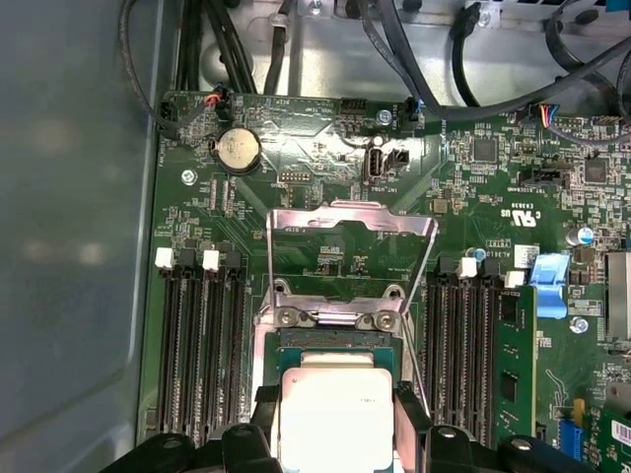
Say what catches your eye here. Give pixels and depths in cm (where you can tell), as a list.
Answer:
- green motherboard [326,187]: 19.2 cm
- cpu cover [350,219]

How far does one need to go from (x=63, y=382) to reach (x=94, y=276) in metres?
0.037

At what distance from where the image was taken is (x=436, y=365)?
0.185m

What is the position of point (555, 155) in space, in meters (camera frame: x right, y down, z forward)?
(0.123, -0.043, 0.197)

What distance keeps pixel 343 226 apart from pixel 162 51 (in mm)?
124

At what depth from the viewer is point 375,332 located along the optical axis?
182 millimetres

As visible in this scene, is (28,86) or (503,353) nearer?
(28,86)

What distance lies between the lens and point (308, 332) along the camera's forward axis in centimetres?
15.7

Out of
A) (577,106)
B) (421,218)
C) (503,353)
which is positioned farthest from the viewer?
(577,106)

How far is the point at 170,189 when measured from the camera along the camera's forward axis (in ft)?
0.621

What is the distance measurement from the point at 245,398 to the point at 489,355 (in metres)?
0.117

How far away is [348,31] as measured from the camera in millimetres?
213

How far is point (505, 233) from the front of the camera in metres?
0.193

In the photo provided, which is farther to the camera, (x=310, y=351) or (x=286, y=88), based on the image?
(x=286, y=88)

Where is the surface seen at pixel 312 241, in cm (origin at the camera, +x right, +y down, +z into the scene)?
(-0.1, 0.1, 19.0)

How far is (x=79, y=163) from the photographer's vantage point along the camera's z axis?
0.130 metres

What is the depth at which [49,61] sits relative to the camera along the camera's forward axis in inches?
4.37

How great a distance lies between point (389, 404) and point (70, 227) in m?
0.127
